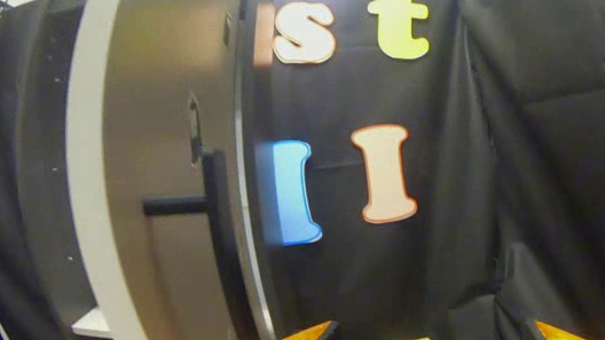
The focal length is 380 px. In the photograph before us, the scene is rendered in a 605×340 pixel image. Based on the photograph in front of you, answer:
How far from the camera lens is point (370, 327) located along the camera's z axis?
1.016 metres

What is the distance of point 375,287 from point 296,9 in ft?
3.160

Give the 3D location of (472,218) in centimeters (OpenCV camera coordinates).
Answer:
(50.7, 16.9, 100.7)

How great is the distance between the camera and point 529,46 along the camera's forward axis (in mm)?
732

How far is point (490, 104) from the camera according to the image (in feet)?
3.158

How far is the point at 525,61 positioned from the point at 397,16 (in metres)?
0.486

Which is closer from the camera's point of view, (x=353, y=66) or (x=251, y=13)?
(x=251, y=13)

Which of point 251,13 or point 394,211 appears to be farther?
point 394,211

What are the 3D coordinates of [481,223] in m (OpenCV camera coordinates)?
(0.531, 0.189, 0.993)

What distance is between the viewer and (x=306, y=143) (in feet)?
3.197

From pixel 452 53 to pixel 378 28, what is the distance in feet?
0.904

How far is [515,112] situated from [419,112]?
1.004 ft

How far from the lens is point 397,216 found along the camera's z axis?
104.6cm

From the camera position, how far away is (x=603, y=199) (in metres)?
0.538

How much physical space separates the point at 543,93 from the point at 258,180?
2.261 ft

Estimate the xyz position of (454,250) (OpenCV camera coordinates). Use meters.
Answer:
(0.454, 0.285, 1.027)

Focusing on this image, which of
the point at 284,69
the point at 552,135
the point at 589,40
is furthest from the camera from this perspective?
the point at 284,69

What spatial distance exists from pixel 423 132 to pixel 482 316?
2.267 feet

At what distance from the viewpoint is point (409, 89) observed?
1.077 m

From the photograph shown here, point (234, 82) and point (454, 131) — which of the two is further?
point (454, 131)

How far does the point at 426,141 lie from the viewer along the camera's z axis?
107.7 cm

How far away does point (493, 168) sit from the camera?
38.90 inches

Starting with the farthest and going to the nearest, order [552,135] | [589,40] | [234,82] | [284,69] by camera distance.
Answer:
[284,69], [552,135], [589,40], [234,82]
